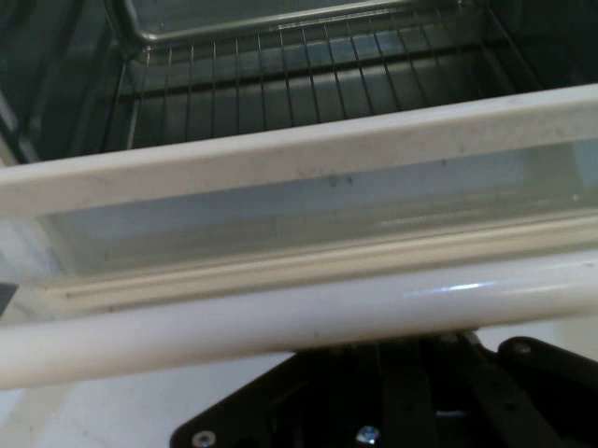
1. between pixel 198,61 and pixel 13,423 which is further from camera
pixel 198,61
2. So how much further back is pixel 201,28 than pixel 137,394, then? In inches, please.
8.3
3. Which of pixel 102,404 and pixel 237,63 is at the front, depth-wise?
pixel 102,404
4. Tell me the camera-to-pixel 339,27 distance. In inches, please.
23.5
